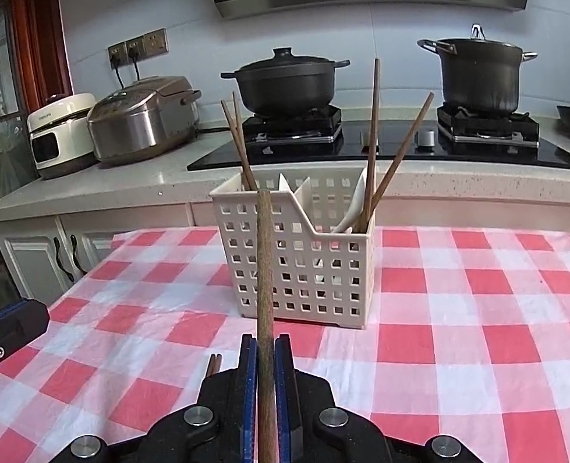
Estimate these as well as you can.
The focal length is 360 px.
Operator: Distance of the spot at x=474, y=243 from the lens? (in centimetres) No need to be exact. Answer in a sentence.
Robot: The spot at x=474, y=243 appears at a camera distance of 49 centimetres.
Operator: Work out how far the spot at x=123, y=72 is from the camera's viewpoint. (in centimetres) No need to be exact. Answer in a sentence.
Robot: The camera sees the spot at x=123, y=72 at a depth of 116 centimetres.
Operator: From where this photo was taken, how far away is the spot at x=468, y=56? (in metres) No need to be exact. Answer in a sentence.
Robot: In camera coordinates, the spot at x=468, y=56 has a depth of 0.62 metres.
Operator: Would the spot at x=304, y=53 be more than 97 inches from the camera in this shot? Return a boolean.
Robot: False
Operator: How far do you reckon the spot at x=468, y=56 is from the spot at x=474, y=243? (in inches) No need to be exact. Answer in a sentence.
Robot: The spot at x=474, y=243 lies at a distance from the spot at x=468, y=56 of about 16 inches.
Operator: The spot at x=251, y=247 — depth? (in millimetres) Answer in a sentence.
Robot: The distance from the camera to the spot at x=251, y=247 is 350 millimetres.
